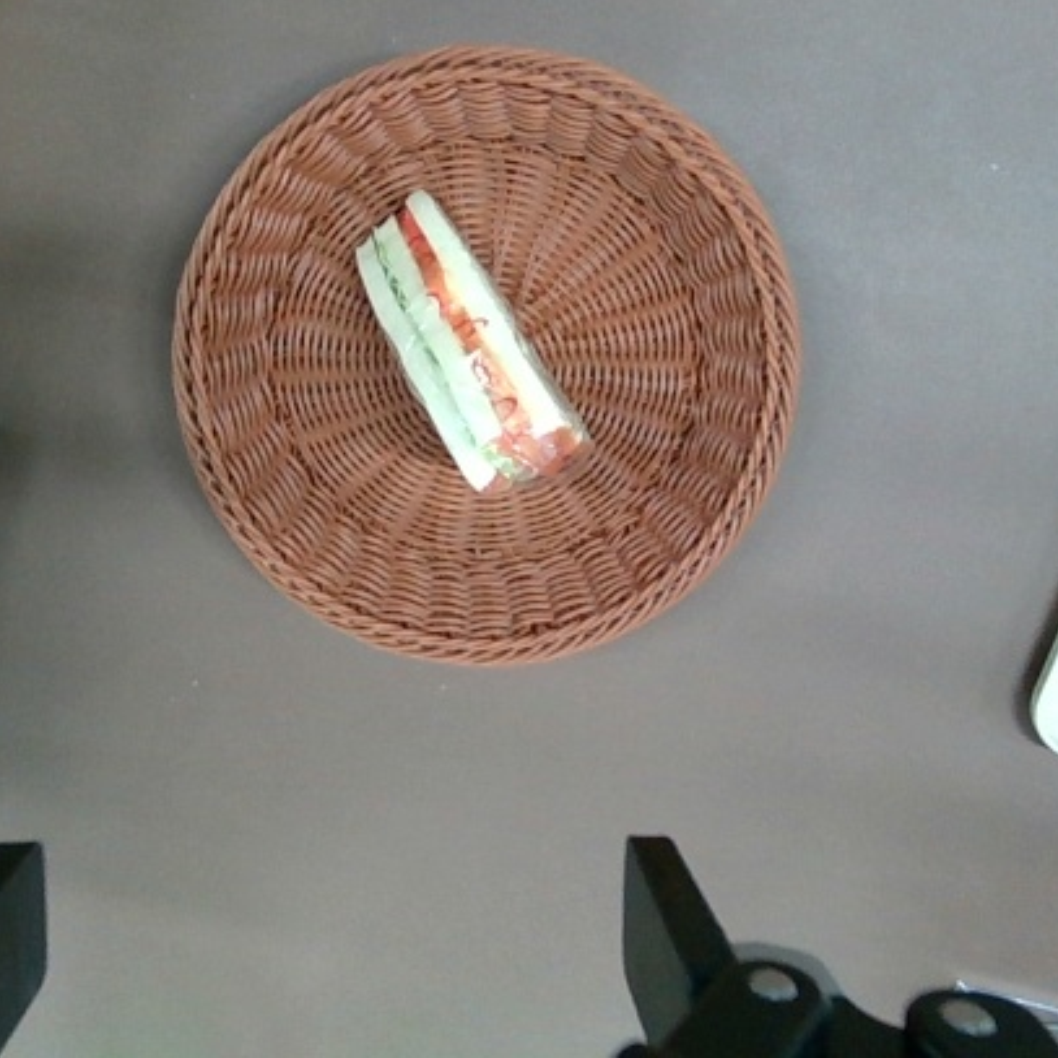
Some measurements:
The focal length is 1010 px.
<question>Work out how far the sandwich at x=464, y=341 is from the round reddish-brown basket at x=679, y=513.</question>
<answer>0.160 metres</answer>
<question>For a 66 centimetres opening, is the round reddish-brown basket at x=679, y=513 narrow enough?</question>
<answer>Yes</answer>
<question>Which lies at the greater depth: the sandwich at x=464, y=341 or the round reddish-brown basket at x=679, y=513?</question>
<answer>The round reddish-brown basket</answer>
